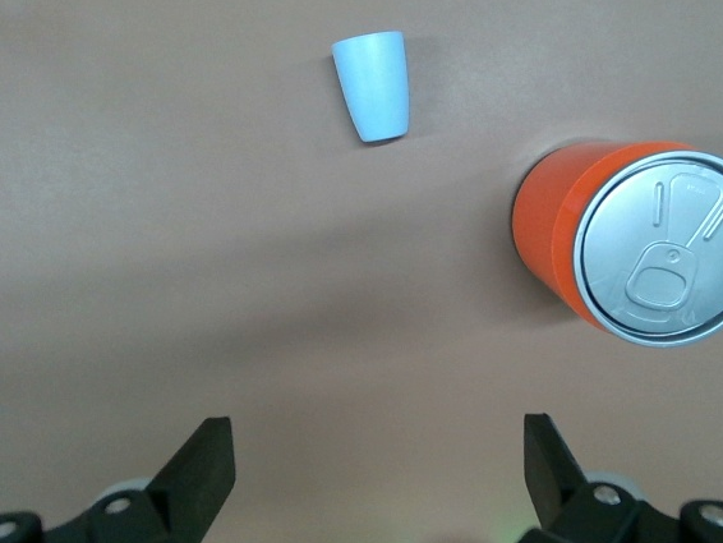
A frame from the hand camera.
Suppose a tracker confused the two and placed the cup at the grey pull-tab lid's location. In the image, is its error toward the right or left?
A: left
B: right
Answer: B
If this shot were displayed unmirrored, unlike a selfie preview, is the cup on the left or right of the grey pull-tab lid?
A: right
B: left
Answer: B
